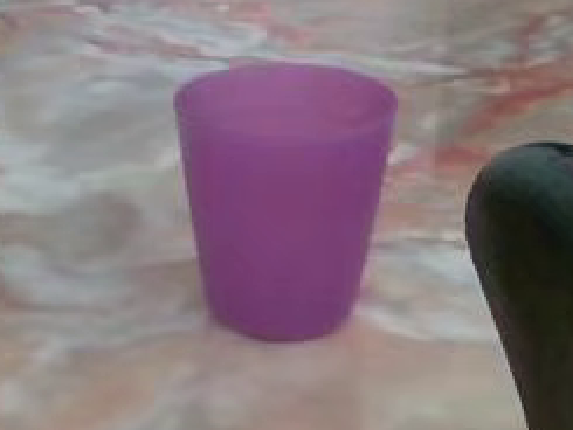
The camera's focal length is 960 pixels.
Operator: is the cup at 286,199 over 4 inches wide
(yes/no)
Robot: no
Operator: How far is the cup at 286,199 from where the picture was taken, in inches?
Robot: about 11.6 inches
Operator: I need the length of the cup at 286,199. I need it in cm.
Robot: about 10.0 centimetres
